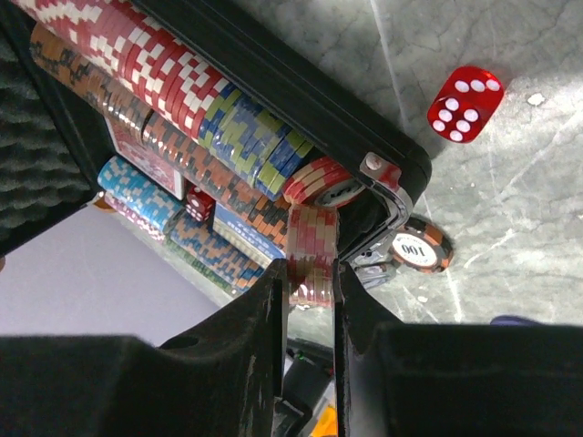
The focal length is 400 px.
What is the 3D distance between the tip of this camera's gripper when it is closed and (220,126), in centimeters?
6.5

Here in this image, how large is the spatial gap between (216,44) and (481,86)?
0.092 metres

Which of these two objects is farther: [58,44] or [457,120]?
[58,44]

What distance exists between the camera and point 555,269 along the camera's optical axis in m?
0.164

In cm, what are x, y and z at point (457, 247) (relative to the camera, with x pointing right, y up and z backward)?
(8.5, -1.5, -19.5)

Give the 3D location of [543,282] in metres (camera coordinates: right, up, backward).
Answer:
(0.119, -0.030, -0.175)

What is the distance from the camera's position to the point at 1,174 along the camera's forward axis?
1.025ft

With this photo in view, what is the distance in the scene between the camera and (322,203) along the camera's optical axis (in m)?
0.159

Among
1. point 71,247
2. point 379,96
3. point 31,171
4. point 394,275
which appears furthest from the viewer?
point 71,247

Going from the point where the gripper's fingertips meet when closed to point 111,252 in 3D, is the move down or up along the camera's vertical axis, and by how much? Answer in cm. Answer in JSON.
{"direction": "down", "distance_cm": 4.2}

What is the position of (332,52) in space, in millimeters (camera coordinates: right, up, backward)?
(16, 64, -152)

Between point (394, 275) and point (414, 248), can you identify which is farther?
point (394, 275)

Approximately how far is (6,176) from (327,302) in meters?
0.292

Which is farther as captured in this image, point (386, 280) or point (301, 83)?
point (386, 280)

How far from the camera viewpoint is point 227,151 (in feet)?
0.528

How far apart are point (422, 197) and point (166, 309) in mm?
680

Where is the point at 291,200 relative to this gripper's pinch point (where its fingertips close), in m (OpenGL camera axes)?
(-0.008, 0.025, -0.014)

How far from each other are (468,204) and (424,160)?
1.47 inches

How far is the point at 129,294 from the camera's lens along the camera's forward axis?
29.14 inches

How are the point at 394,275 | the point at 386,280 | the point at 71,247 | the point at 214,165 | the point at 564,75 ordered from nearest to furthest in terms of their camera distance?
the point at 564,75 → the point at 214,165 → the point at 394,275 → the point at 386,280 → the point at 71,247

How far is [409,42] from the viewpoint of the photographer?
129 millimetres

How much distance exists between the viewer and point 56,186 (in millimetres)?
369

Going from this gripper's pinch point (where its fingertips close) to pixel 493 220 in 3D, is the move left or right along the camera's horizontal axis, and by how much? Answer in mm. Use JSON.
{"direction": "right", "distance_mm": 80}

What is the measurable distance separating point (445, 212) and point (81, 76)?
188 mm

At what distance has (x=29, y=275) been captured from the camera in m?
0.673

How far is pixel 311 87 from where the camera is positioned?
0.147 metres

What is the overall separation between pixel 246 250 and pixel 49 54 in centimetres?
17.2
